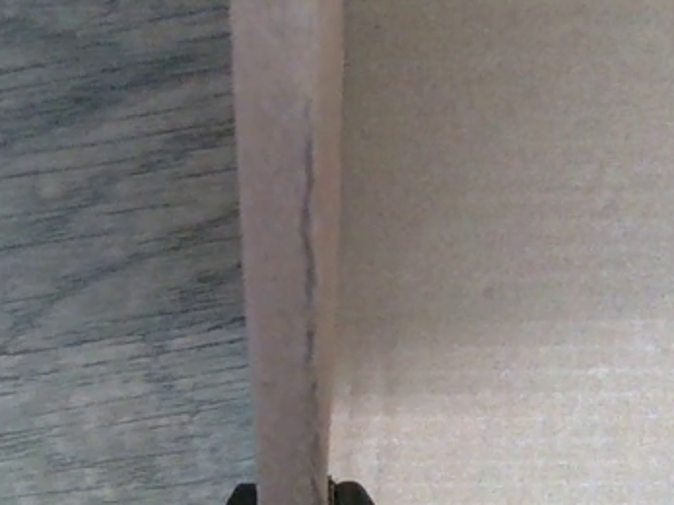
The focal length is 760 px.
Query: Point x=507, y=500: more than 0.09 m from the lens or not? (yes/no)
Result: yes
Query: How do point x=6, y=333 and point x=601, y=26 compare, which is closer to the camera?
Result: point x=601, y=26
Query: is point x=628, y=4 further away than 0.05 m from cam
(yes/no)
Result: yes
Query: Tell me how far into the scene point x=16, y=358 sits, measured from the camera.
Result: about 0.128 m
Query: Find the depth of point x=628, y=381.
Result: about 0.119 m
Query: Distance between point x=601, y=26 and point x=16, y=358 please
Result: about 0.106 m
